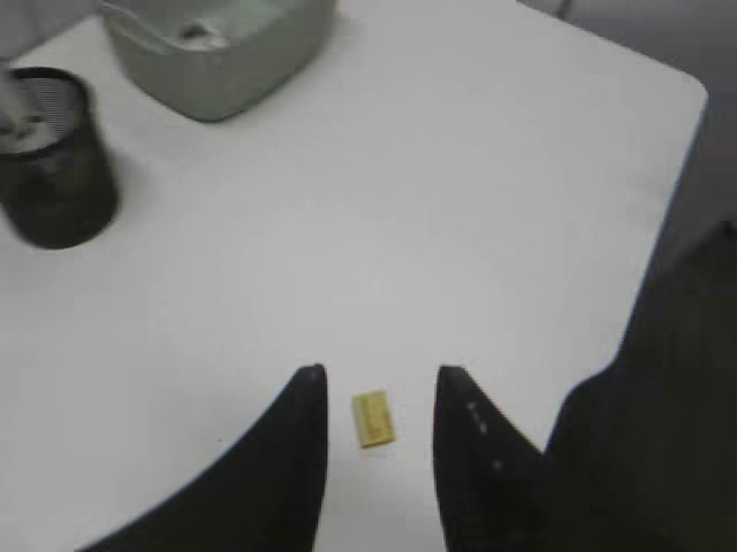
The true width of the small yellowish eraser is 2.3 centimeters.
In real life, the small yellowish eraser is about 3.3 centimeters long.
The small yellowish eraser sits 36.9 centimeters from the camera.
